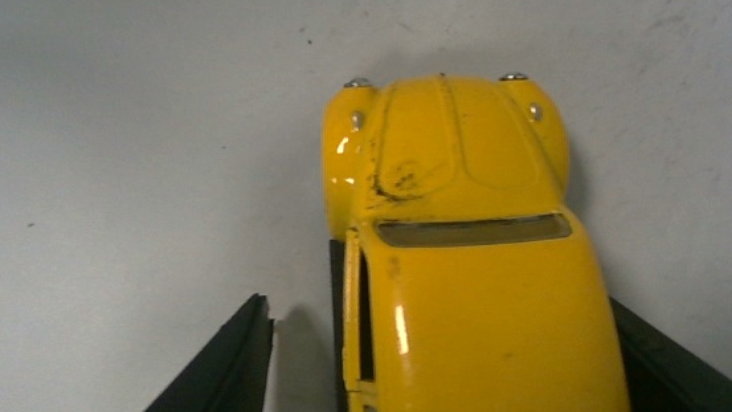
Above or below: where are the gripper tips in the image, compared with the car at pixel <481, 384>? Above.
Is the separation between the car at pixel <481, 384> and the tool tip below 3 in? Yes.
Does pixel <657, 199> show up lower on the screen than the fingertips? No.
